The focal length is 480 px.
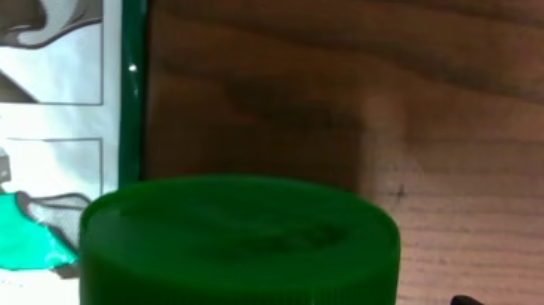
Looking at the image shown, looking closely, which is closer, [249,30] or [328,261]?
[328,261]

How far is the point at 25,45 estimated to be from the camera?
0.115m

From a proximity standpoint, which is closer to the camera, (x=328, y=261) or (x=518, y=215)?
(x=328, y=261)

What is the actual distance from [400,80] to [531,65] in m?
0.032

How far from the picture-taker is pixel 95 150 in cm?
12.2

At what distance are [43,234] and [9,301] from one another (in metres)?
0.023

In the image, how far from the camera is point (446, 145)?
132mm

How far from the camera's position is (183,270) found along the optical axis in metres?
0.076

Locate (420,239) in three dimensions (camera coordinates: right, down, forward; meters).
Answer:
(0.041, 0.024, 0.137)

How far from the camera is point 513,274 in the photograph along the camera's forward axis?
0.139 m

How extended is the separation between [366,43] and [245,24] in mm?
32

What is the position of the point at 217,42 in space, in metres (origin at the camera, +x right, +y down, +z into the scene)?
(-0.015, -0.029, 0.127)

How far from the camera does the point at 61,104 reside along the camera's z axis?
11.8 cm

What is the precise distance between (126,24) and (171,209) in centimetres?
5.1

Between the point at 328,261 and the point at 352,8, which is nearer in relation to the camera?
the point at 328,261

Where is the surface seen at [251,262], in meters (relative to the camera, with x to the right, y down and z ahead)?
(-0.004, 0.019, 0.080)

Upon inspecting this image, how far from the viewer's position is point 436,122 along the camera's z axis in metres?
0.131

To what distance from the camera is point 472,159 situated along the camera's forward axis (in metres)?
0.132

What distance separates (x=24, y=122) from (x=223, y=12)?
0.058 meters

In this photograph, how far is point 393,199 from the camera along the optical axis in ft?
0.442

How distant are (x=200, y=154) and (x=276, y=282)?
65 millimetres
